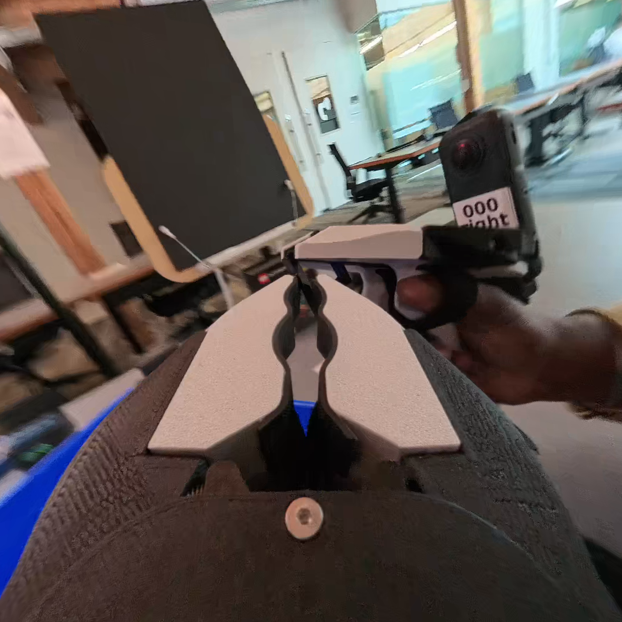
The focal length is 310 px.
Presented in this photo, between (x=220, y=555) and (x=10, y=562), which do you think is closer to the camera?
(x=220, y=555)

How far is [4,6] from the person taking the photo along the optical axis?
3308mm

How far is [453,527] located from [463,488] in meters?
0.01

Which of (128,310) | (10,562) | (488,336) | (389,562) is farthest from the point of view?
(128,310)

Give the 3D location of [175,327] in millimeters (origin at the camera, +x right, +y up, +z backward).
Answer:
(-1239, -145, -2843)

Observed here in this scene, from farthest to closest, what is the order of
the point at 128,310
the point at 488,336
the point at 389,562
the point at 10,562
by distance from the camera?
the point at 128,310
the point at 10,562
the point at 488,336
the point at 389,562

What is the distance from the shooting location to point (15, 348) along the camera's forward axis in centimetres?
141.5

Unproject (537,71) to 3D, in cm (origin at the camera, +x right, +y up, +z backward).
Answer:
(342.6, 364.7, -470.2)

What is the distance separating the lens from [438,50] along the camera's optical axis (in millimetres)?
4870

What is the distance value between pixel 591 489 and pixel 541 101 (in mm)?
3816

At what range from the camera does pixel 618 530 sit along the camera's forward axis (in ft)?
0.67

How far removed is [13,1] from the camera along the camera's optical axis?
3.31 m

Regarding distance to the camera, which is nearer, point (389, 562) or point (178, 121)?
point (389, 562)

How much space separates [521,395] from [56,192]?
9.557ft

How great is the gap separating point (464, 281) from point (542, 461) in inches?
7.90

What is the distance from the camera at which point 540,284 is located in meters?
0.46

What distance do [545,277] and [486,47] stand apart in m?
5.94

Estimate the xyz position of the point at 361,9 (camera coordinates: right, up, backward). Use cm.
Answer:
(74.5, 456.1, -460.9)

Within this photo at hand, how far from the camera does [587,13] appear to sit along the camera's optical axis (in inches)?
184.01

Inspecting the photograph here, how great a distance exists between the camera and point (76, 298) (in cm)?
145.5

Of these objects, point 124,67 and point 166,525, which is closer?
point 166,525

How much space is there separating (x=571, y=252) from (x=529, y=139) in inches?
161.76

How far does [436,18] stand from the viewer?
4882 millimetres
